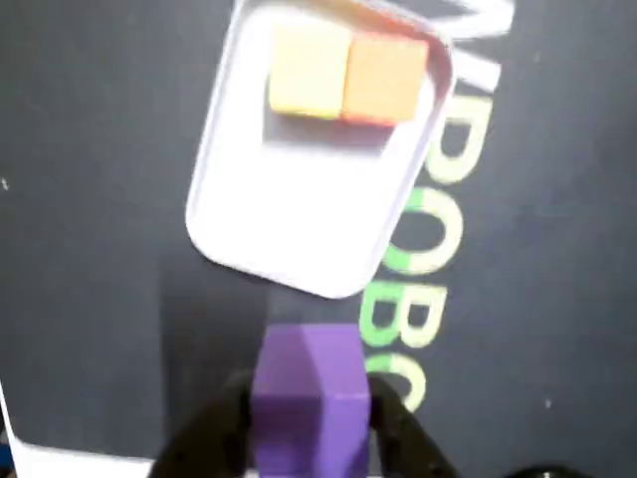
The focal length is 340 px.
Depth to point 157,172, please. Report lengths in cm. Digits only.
14.5

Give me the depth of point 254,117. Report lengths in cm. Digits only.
13.9

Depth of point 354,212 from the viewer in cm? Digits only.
15.2

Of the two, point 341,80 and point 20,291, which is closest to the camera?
point 341,80

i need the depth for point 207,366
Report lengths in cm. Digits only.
17.3

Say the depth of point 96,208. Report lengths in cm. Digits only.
14.9

